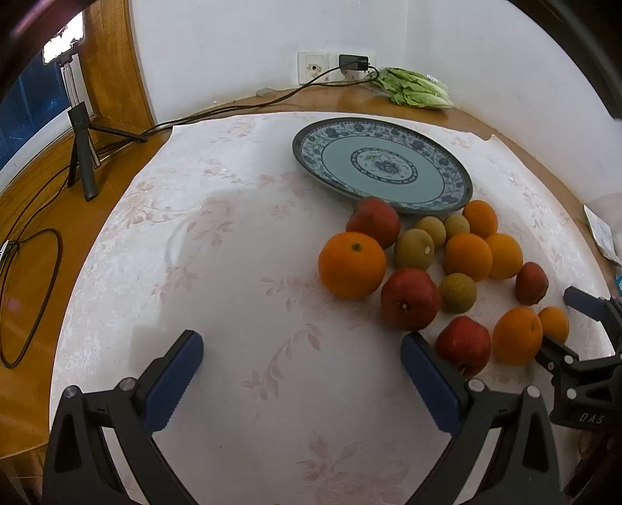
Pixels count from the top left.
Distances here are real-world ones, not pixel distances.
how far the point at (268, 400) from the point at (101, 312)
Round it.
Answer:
0.13 meters
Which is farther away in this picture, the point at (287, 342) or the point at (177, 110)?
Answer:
the point at (177, 110)
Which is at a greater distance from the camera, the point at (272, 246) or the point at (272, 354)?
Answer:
the point at (272, 246)
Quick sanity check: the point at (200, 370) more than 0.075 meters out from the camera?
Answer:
yes
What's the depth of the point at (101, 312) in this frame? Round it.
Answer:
0.12 meters
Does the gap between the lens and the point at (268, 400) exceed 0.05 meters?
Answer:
yes
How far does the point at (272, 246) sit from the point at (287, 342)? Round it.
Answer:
0.06 meters
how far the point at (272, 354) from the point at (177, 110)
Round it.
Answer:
0.46 meters
